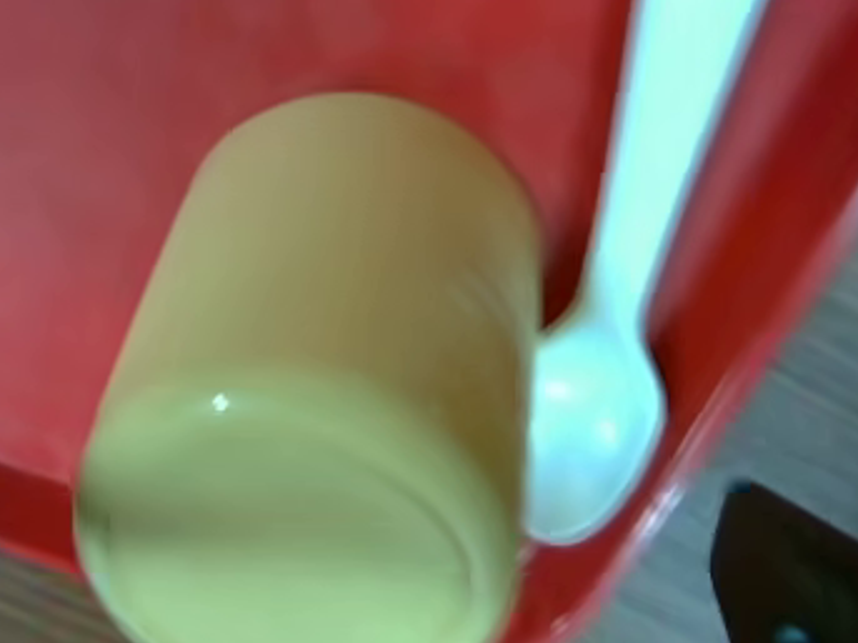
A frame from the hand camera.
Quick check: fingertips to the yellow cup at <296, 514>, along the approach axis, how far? 0.8 cm
